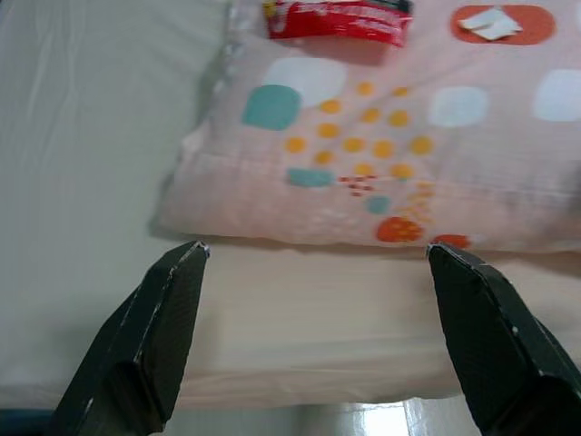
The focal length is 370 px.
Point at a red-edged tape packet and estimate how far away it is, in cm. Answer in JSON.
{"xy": [378, 20], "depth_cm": 27.9}
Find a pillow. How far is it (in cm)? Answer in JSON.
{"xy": [440, 138], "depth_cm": 27.6}
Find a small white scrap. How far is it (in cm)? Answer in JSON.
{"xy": [491, 23], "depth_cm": 29.3}
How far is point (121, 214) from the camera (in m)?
0.402
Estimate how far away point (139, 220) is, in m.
0.396
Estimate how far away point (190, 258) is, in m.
0.095
